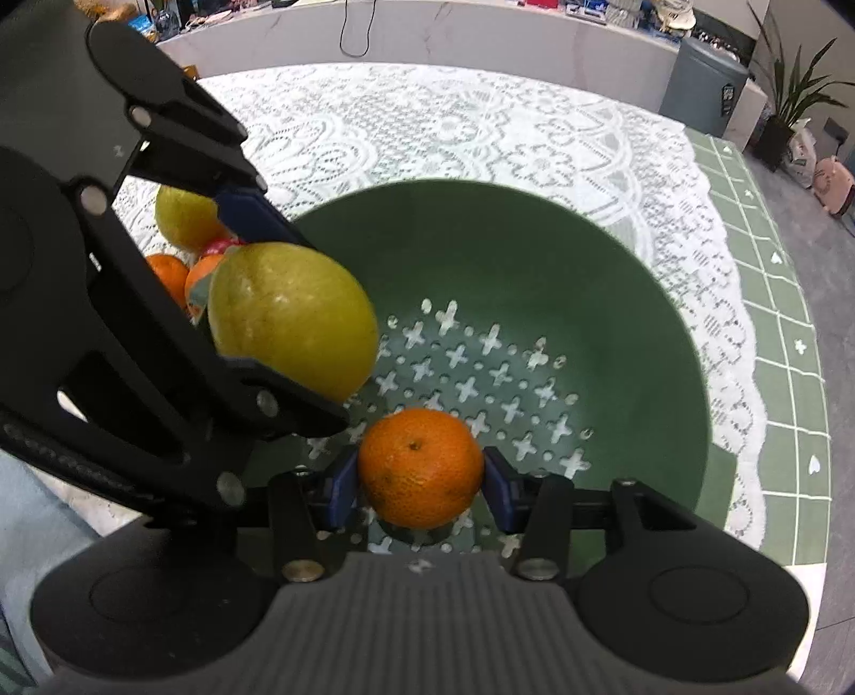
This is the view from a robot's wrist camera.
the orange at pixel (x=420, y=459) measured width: 39 mm
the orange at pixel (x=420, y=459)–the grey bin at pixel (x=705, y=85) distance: 1395 mm
